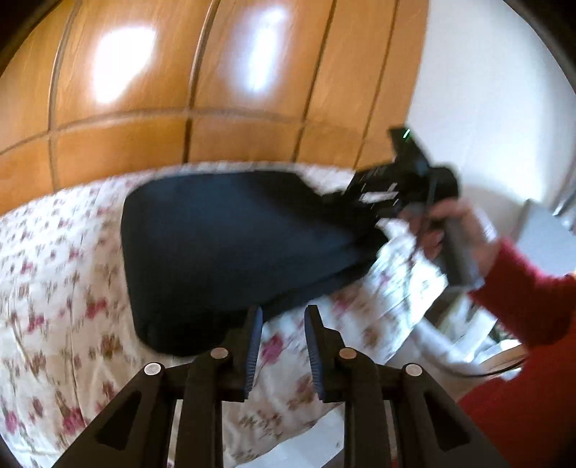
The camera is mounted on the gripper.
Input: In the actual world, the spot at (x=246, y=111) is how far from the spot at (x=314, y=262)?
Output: Roughly 55.8 centimetres
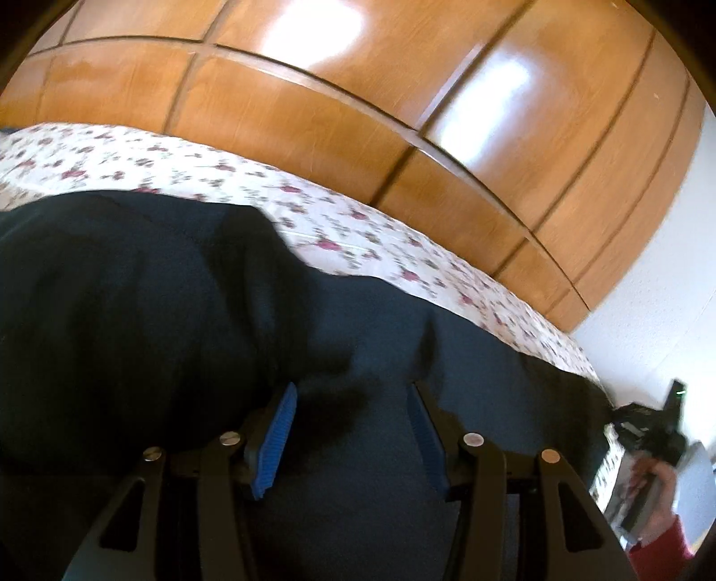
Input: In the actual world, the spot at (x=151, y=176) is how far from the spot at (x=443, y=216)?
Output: Roughly 49.6 centimetres
